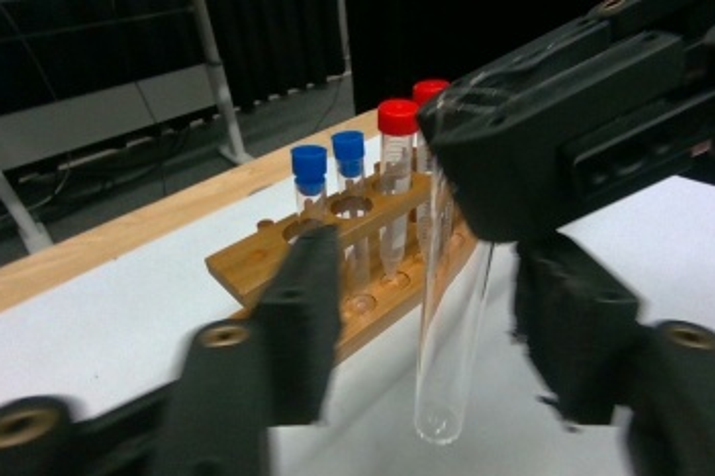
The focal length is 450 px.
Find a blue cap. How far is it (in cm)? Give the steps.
Position in the image: (307, 154)
Edges: (308, 146), (308, 195)
Size in the image = 195 − 146 = 49 px
Physical size ≈ 2.2 cm
Distance from the camera = focal length × physical size ÷ size in the image = 450 × 2.2 ÷ 49 = 20.2 cm
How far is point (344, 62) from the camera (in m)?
2.595
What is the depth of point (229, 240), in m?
0.359
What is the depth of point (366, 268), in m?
0.264
